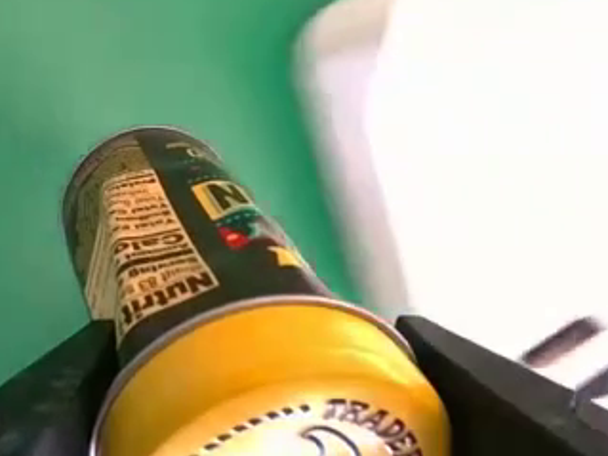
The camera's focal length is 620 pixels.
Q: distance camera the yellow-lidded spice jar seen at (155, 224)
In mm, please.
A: 114 mm.
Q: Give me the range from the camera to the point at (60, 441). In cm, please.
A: 6.8 cm.
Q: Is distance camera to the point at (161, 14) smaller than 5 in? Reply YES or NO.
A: NO.
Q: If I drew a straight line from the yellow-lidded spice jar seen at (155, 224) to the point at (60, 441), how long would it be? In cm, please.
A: 5.3 cm.
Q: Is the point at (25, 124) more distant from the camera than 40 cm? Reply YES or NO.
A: NO.
